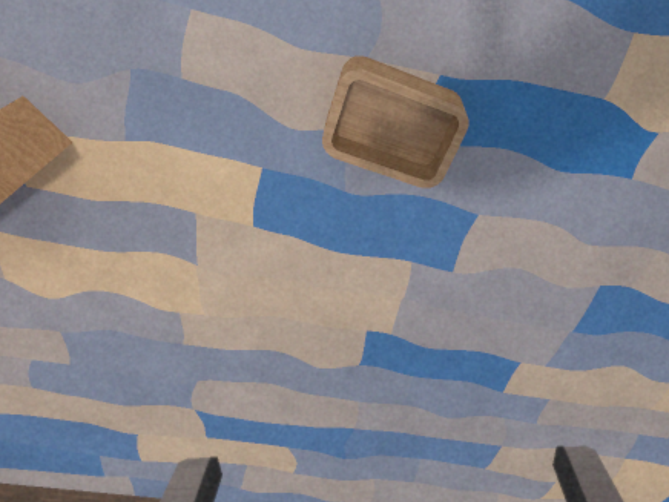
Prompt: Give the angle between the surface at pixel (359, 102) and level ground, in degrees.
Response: 0

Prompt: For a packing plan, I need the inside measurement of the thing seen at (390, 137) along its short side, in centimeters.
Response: 5.0

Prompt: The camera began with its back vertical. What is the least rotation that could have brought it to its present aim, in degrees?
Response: 55

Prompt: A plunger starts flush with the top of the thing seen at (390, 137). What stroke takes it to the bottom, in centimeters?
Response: 2.5

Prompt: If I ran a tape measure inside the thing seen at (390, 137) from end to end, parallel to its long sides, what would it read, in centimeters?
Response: 7.6

